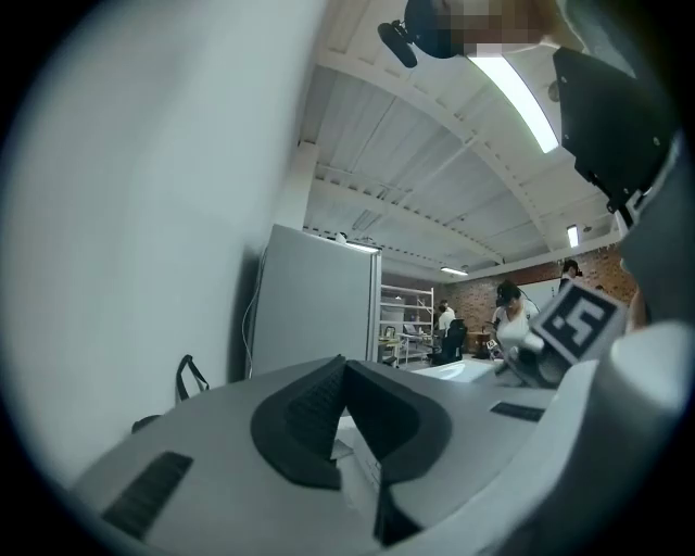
At which pixel can you see a grey partition, and how far away, in cm? Answer in JSON.
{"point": [316, 316], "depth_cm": 91}

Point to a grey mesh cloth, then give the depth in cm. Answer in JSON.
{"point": null, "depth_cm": null}

Kindly provide the distance between pixel (314, 224) and pixel (488, 200). (in cm) Answer in JSON.
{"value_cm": 453}

